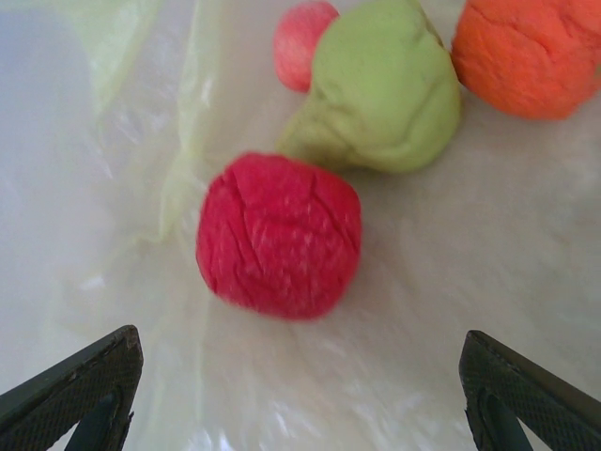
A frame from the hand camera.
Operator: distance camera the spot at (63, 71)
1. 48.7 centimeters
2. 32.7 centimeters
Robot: 2
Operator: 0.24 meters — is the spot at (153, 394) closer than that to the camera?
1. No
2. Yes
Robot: 2
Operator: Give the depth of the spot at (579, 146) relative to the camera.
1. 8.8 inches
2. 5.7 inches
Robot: 2
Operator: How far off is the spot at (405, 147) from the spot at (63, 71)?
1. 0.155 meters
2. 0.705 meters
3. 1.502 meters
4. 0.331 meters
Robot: 4
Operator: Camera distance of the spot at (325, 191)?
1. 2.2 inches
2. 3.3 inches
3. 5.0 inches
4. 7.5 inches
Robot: 3
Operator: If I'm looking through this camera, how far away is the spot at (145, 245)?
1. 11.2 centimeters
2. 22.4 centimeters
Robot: 2
